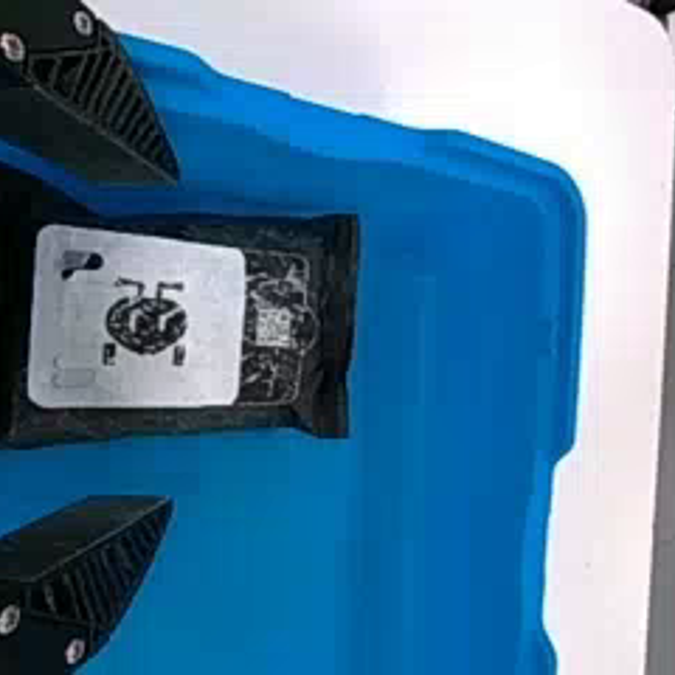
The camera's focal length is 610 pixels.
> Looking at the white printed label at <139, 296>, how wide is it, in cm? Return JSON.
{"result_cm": 6.5}
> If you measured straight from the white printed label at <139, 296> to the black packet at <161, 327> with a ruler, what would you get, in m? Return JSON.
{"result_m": 0.013}
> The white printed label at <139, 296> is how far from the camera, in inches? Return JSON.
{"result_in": 7.7}
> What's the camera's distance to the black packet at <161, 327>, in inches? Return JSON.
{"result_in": 8.0}
